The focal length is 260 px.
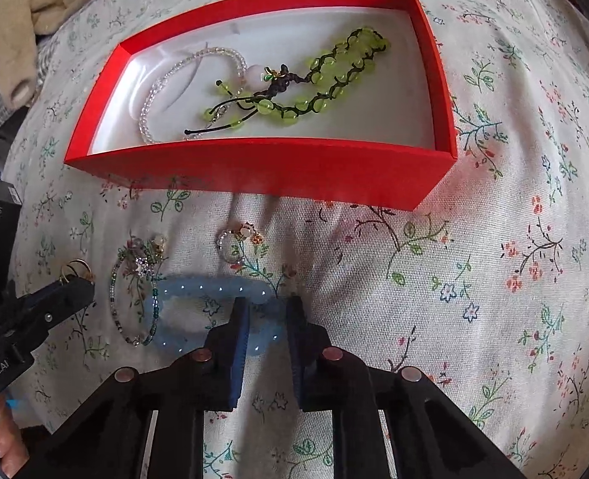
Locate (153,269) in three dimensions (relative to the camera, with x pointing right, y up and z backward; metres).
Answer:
(-0.083, -0.018, -0.135)

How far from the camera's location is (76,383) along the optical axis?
12.7 cm

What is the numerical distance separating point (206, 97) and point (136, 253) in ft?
0.336

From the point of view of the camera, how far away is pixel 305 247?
119 millimetres

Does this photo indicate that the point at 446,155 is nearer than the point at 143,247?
Yes

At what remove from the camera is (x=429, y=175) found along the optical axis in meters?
0.069

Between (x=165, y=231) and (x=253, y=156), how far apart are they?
8.8 centimetres

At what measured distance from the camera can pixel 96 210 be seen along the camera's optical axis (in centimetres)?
14.8

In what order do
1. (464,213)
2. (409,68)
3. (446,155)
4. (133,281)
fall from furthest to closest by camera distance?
(133,281) → (464,213) → (409,68) → (446,155)

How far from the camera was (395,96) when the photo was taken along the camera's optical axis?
0.257 ft

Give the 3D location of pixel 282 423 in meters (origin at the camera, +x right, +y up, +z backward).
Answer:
(-0.004, -0.088, -0.102)

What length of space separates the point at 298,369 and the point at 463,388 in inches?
3.47

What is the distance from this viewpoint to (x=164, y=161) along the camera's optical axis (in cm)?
9.2

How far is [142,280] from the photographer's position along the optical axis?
5.35 inches

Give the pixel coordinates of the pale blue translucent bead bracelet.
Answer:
(211,312)

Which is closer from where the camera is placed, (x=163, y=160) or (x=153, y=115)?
(x=163, y=160)

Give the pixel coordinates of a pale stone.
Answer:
[245,231]

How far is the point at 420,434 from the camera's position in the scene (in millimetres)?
45

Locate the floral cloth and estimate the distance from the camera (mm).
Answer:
[488,291], 98 mm

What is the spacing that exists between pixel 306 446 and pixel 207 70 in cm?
19.2
